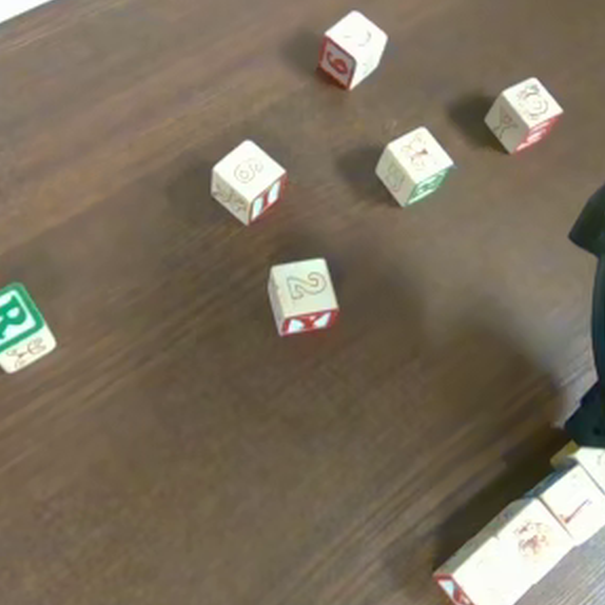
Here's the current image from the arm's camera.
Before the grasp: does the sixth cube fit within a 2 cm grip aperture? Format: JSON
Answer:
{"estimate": false}
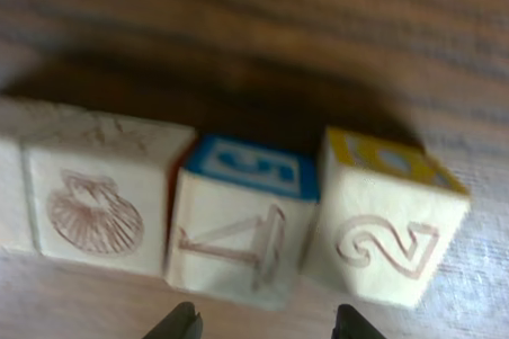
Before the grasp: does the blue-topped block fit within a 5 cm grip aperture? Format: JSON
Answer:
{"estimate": true}
